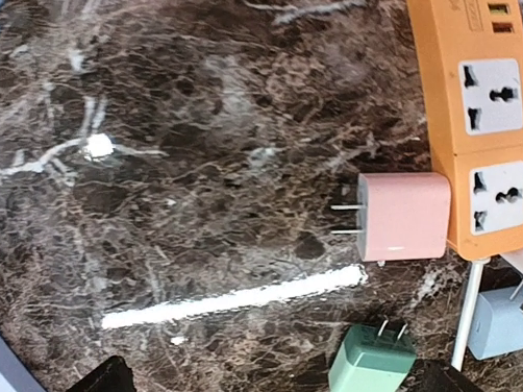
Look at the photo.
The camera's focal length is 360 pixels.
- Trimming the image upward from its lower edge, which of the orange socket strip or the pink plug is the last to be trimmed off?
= the orange socket strip
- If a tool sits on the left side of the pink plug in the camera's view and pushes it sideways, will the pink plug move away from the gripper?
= yes
